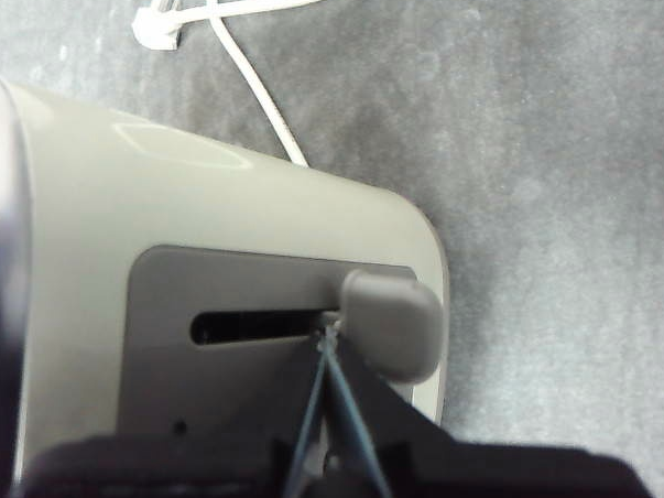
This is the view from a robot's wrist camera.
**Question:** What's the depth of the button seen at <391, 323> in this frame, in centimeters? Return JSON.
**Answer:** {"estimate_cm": 12.9}

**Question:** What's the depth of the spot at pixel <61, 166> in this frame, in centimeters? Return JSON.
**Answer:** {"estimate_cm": 8.8}

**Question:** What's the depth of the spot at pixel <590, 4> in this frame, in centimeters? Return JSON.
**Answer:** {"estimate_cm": 18.7}

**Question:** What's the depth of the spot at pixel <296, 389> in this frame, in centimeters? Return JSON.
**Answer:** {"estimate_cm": 9.6}

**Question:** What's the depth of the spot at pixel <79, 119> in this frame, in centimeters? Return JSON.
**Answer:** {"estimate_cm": 10.0}

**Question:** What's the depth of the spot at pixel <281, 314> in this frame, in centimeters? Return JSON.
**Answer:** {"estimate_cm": 12.6}

